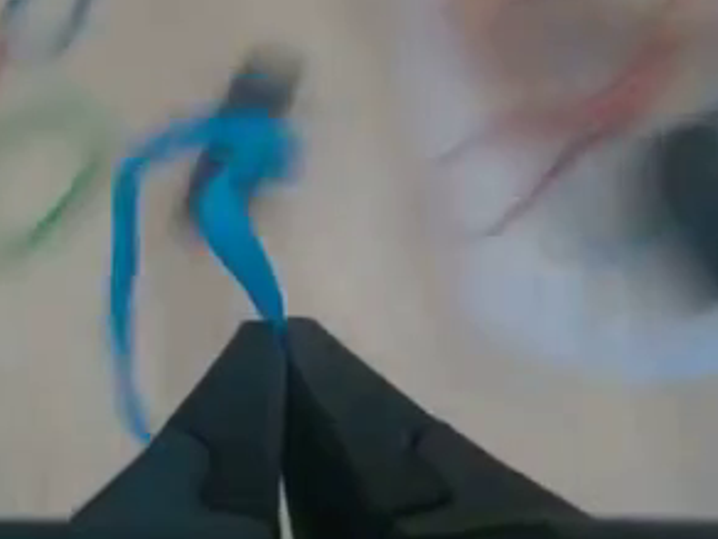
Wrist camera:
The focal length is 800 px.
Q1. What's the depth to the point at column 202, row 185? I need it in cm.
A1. Maybe 25.7 cm.

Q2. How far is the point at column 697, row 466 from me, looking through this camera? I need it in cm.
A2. Approximately 25.6 cm.

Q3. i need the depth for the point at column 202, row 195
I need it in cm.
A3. It's roughly 25.7 cm from the lens.

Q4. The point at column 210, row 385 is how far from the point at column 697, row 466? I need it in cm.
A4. That's roughly 20.8 cm.

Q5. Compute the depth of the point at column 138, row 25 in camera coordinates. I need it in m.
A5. It's roughly 0.267 m from the lens.

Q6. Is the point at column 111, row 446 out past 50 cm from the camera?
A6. no

